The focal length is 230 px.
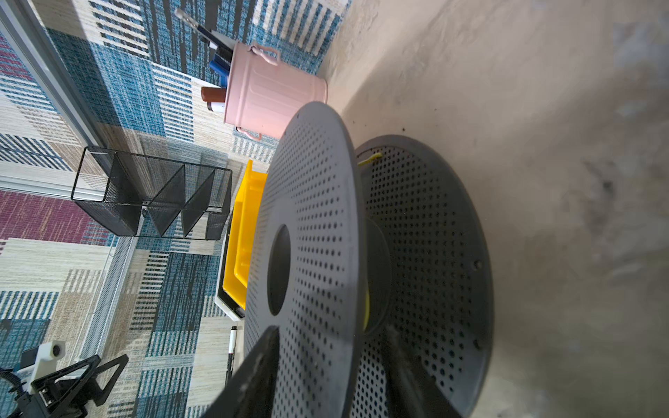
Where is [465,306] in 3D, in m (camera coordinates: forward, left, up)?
(0.104, -0.059, -0.042)

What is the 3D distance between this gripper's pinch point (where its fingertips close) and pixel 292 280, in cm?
3.7

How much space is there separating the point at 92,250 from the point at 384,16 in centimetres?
106.4

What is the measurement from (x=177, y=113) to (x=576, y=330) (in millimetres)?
641

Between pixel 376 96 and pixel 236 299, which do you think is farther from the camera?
pixel 236 299

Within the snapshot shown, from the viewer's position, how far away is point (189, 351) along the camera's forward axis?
81.7 centimetres

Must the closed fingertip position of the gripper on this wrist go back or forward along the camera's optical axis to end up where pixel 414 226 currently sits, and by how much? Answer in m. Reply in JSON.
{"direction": "forward", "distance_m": 0.042}

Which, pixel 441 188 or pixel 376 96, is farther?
pixel 376 96

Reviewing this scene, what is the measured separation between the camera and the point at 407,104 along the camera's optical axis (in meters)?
0.164

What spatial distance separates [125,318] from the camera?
0.770 meters

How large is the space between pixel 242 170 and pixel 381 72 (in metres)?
0.607

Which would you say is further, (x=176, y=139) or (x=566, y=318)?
(x=176, y=139)

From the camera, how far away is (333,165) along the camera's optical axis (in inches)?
3.81

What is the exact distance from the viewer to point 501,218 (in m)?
0.099

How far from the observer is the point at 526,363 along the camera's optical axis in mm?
84

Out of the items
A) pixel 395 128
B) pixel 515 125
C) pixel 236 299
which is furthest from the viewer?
pixel 236 299

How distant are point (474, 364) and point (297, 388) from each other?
73mm

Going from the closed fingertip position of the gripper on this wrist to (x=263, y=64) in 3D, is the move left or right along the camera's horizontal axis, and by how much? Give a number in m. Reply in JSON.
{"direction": "left", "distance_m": 0.076}

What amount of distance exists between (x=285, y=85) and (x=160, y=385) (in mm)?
965

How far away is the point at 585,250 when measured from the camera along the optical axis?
0.076 m

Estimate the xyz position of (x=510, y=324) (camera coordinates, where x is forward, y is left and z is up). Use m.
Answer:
(0.091, -0.069, -0.043)

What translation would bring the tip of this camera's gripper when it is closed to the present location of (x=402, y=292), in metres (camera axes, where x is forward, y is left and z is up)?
(0.042, -0.042, 0.004)

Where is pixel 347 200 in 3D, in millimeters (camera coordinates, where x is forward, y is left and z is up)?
(82, -6, 2)

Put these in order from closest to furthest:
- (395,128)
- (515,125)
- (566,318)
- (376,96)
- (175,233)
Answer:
(566,318) → (515,125) → (395,128) → (376,96) → (175,233)

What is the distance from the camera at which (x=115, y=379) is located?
0.474 m

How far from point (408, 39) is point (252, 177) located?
0.220 metres

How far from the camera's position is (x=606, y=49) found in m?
0.079
